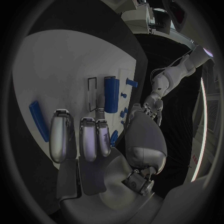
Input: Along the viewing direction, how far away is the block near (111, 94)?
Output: 13 centimeters.
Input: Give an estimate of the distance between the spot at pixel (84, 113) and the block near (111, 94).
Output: 7 centimeters.
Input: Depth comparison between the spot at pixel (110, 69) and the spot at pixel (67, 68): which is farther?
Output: The spot at pixel (110, 69).
